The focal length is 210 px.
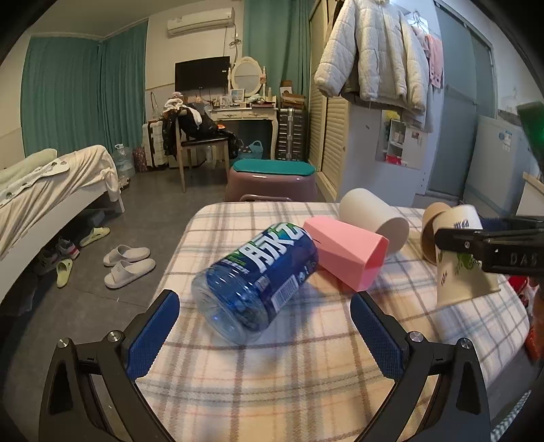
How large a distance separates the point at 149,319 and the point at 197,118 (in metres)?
1.766

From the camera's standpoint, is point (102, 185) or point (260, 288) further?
point (102, 185)

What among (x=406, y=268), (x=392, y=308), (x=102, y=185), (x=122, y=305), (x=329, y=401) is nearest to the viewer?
(x=329, y=401)

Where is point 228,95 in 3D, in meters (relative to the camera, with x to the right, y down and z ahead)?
(-0.428, -1.660, 2.116)

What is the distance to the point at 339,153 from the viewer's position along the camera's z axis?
4.335ft

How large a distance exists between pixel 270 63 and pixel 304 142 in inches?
44.76

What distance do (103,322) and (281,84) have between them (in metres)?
2.775

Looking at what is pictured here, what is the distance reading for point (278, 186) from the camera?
68.6 cm

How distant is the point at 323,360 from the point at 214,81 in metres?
2.850

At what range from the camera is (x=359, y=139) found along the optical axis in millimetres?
1038

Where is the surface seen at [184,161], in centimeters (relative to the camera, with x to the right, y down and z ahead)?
(-88.9, -78.4, 210.6)

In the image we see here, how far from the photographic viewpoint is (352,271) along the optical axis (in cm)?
19.1

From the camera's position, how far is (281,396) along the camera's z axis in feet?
0.401

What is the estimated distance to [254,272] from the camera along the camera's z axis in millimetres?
147

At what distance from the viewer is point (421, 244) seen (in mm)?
248

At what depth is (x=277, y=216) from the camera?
1.142 ft

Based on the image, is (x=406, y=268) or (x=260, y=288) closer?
(x=260, y=288)

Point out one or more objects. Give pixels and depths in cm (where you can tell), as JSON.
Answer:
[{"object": "plaid tablecloth", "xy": [289, 381], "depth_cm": 13.3}, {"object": "purple stool", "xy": [272, 184], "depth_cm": 68.5}, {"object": "bed", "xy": [51, 190]}, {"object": "plain white cup", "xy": [374, 218], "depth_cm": 23.2}, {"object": "pink faceted cup", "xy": [347, 252], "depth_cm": 19.4}, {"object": "blue plastic bottle", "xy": [258, 279], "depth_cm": 14.5}]
